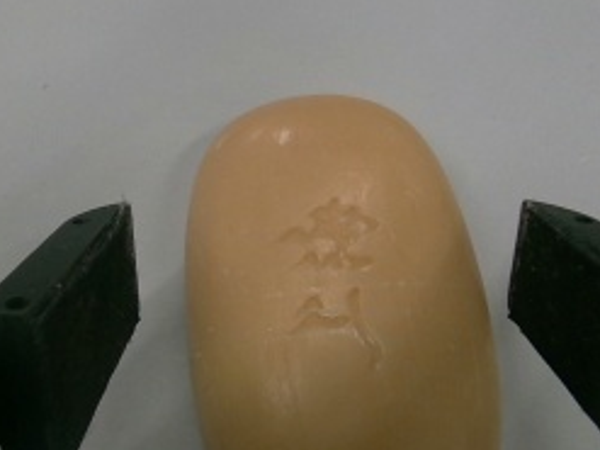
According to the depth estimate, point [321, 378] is 0.094 meters from the camera.
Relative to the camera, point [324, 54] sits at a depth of 0.147 meters.
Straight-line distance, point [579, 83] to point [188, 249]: 0.115 meters.
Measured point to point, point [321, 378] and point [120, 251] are 0.041 meters apart.
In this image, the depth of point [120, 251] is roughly 0.087 meters.
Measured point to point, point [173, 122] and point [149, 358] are 0.061 meters apart.
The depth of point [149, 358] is 0.117 meters.
